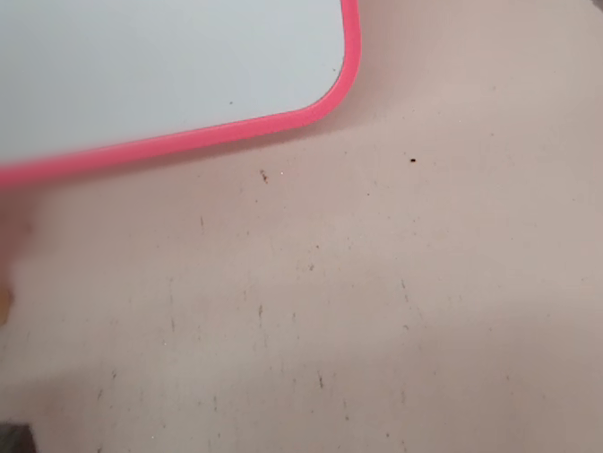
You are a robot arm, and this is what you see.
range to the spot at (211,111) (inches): 8.6
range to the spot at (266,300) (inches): 8.8
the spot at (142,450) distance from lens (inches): 7.7
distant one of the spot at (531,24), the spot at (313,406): spot at (531,24)
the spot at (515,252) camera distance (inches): 9.1
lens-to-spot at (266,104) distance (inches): 8.7
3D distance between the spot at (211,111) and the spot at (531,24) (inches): 8.1
